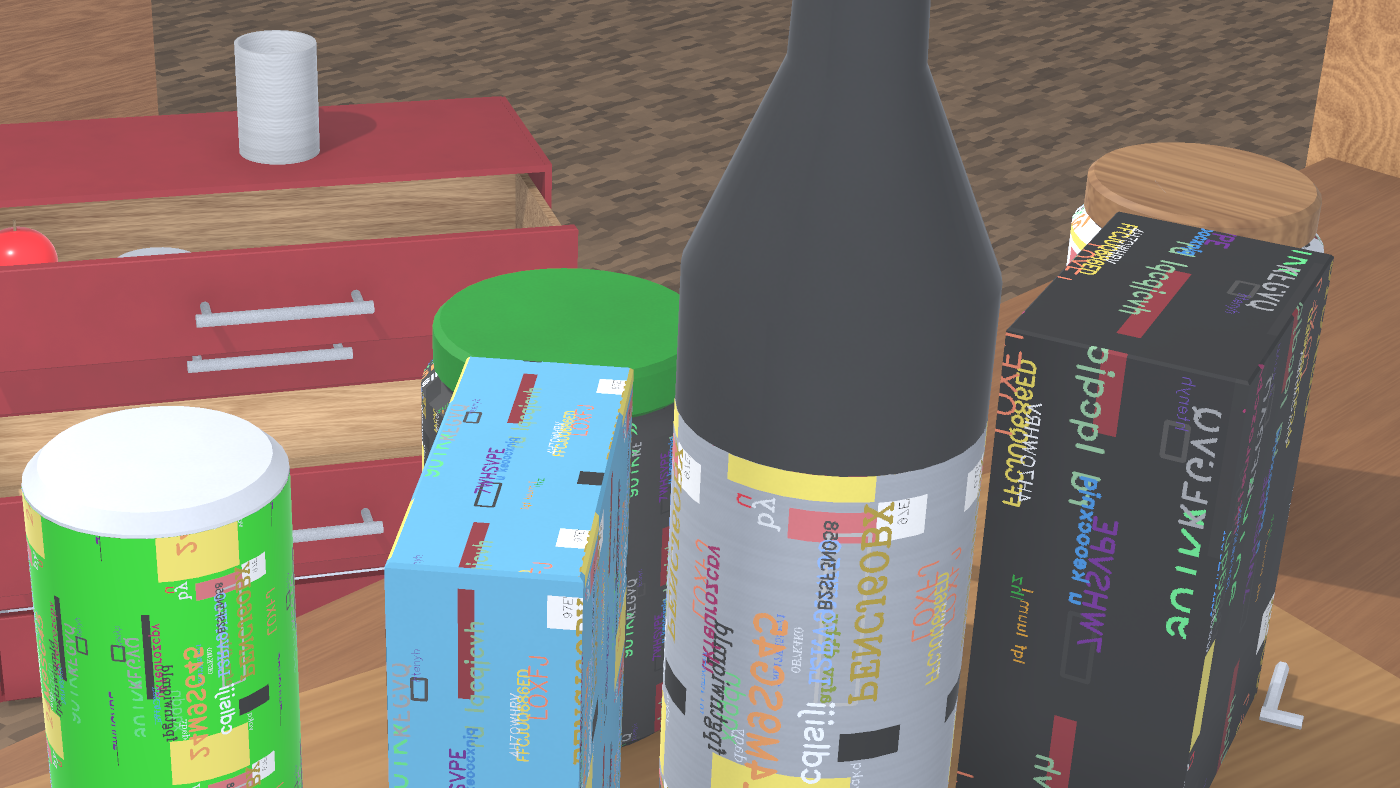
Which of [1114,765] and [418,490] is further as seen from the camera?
[1114,765]

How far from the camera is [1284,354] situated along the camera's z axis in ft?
2.02

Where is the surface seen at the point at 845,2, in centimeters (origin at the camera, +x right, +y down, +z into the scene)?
(3.2, -8.5, 49.7)

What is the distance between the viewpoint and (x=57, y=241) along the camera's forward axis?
2074 millimetres

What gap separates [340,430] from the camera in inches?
87.18

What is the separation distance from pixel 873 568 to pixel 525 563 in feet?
0.43

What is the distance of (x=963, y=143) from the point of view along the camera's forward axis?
3750mm

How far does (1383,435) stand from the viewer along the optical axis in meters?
0.90

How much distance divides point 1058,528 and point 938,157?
14.3 centimetres

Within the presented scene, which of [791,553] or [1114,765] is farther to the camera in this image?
[1114,765]

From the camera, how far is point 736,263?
51.5 centimetres

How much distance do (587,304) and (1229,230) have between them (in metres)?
0.23

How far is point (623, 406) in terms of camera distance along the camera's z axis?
1.602 feet

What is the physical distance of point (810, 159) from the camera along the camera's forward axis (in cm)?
50.6

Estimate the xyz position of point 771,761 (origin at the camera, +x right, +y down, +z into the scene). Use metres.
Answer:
(0.017, 0.090, 0.558)

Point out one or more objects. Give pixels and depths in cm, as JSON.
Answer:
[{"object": "hex key", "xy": [1274, 701], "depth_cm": 71.2}]

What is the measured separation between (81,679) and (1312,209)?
1.428 feet
